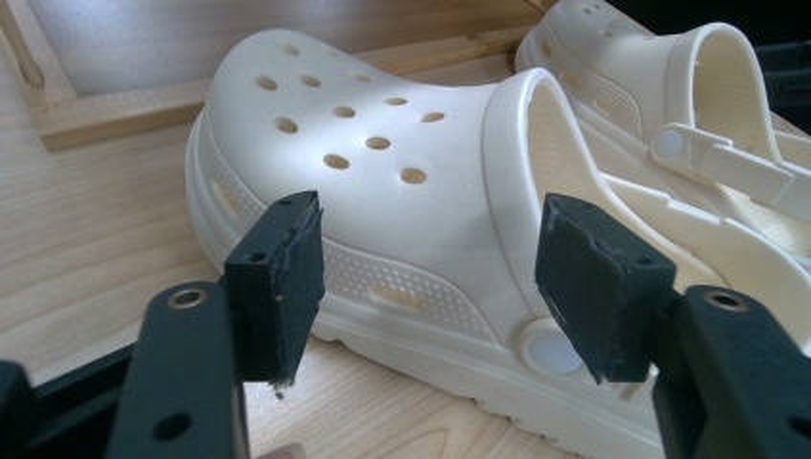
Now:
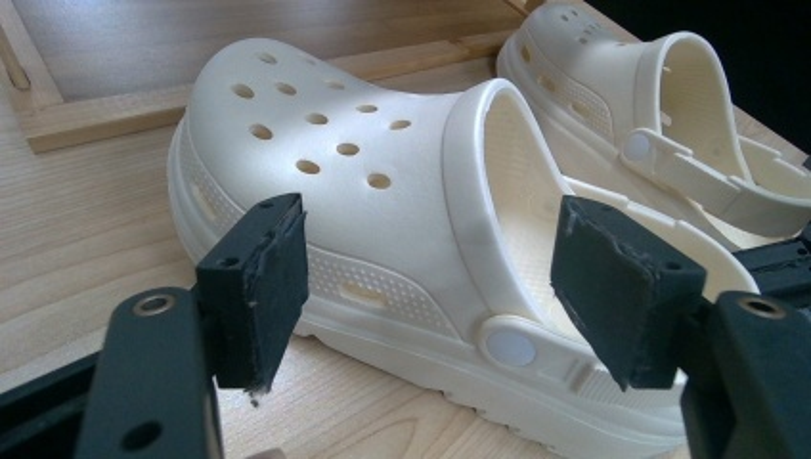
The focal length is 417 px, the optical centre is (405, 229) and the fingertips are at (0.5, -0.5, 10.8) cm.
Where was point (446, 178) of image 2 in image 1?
[488, 172]
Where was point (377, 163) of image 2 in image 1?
[411, 157]
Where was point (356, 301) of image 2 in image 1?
[387, 304]
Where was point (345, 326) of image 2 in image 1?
[373, 330]
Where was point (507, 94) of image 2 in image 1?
[546, 85]
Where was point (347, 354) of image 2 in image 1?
[373, 360]
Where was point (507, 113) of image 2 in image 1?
[544, 106]
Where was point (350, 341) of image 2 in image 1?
[379, 346]
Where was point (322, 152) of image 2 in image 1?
[350, 146]
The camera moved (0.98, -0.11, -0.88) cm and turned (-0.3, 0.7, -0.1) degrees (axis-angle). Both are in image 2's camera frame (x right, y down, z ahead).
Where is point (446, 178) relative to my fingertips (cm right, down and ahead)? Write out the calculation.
Same point in image 1: (488, 172)
Lens distortion: small
With the camera's turn undone = (488, 172) rotated by (0.3, -0.7, 0.1) degrees = (483, 170)
Parallax in x = 483 - 446 = 37 px
Pixels from centre = 483 - 405 = 78 px
Depth = (focal length * move right - pixels from centre * move ahead) / parallax = (417 * 0.98 - 78 * (-0.88)) / 37 = (408.66 - (-68.64)) / 37 = 477.3 / 37 = 12.9 cm
Right of the camera = (x - centre x) * depth / focal length = (446 - 405) * 12.9 / 417 = 1.3 cm
Down from the camera = (y - centre y) * depth / focal length = (178 - 229) * 12.9 / 417 = -1.6 cm
From the fingertips = (right, down, depth) - fingertips = (1.3, -1.6, 12.9) - (0.5, -0.5, 10.8) = (0.8, -1.1, 2.1) cm
Would the fingertips close on that exact spot? no
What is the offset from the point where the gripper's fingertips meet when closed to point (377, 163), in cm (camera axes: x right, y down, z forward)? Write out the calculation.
Same point in image 1: (411, 157)
Lens distortion: small
With the camera's turn undone = (411, 157) rotated by (0.3, -0.7, 0.1) degrees = (406, 155)
Parallax in x = 406 - 377 = 29 px
Pixels from centre = 406 - 405 = 1 px
Depth = (focal length * move right - pixels from centre * move ahead) / parallax = (417 * 0.98 - 1 * (-0.88)) / 29 = (408.66 - (-0.88)) / 29 = 409.54 / 29 = 14.1 cm
Right of the camera = (x - centre x) * depth / focal length = (377 - 405) * 14.1 / 417 = -0.9 cm
Down from the camera = (y - centre y) * depth / focal length = (163 - 229) * 14.1 / 417 = -2.2 cm
From the fingertips = (right, down, depth) - fingertips = (-0.9, -2.2, 14.1) - (0.5, -0.5, 10.8) = (-1.4, -1.7, 3.3) cm
Would the fingertips close on that exact spot? no
